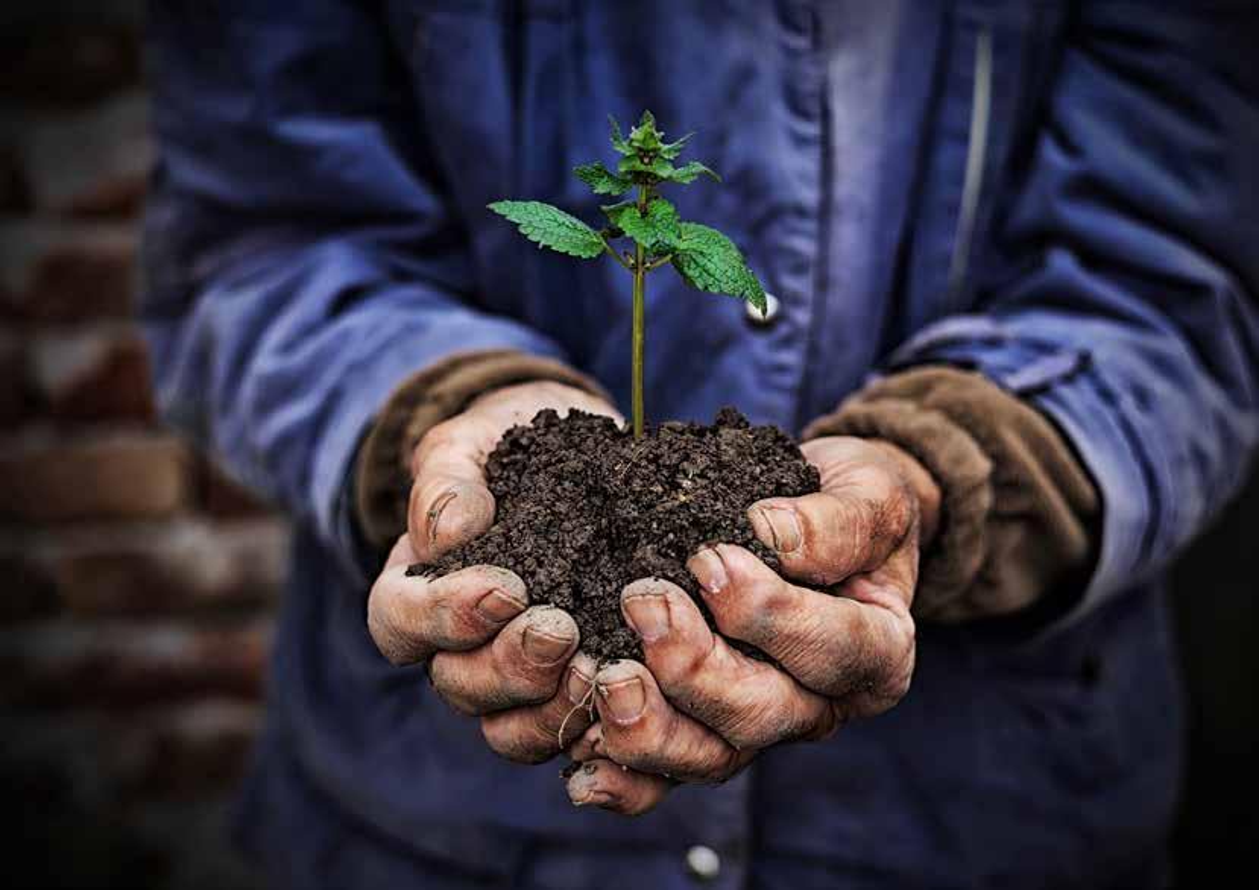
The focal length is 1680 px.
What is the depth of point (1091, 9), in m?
0.73
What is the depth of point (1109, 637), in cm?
76.1
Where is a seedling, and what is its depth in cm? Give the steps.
Position in the image: (641, 230)
Edges: (583, 166), (763, 312)
Span in pixels = √((763 - 583)² + (312 - 166)²) = 232 px
Actual span ≈ 7.6 cm
Depth = focal length × actual span / span in pixels = 1680 × 7.6 / 232 = 55.0 cm
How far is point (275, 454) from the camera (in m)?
0.72
